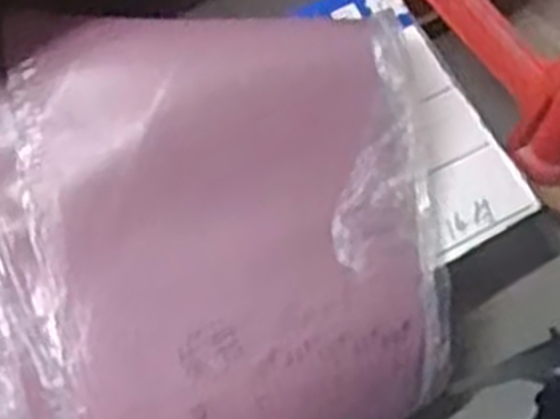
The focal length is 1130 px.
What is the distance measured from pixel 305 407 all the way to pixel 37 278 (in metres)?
0.314

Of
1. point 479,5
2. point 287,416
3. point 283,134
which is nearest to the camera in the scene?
point 287,416

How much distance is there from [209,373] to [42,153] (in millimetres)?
309

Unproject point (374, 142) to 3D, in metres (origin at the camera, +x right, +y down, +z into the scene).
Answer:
(0.108, -0.077, 1.298)

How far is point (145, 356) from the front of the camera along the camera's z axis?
3.874 feet

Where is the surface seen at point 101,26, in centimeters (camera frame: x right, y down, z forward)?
(-20.4, -20.9, 128.1)

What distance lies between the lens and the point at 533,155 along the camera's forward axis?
1417mm

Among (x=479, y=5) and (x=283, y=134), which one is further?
(x=479, y=5)

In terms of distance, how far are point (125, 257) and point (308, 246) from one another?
20.4 cm

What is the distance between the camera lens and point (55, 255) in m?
1.218

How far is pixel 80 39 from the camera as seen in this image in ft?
4.127

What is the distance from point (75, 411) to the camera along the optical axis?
1.143 m

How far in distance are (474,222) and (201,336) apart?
360 millimetres

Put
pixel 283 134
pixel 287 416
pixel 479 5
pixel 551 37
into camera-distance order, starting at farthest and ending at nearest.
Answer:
pixel 551 37
pixel 479 5
pixel 283 134
pixel 287 416

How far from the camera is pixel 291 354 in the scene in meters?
1.207

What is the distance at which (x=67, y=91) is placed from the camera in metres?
1.251

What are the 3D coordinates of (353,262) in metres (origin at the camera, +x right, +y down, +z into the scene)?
(0.082, 0.059, 1.276)

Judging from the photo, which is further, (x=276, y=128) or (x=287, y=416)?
(x=276, y=128)

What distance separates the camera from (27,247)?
3.986 ft

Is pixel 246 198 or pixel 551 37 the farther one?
pixel 551 37

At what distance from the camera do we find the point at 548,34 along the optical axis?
5.474 feet

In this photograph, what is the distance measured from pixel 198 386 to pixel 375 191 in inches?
11.90

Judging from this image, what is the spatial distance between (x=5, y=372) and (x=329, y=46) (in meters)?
0.513
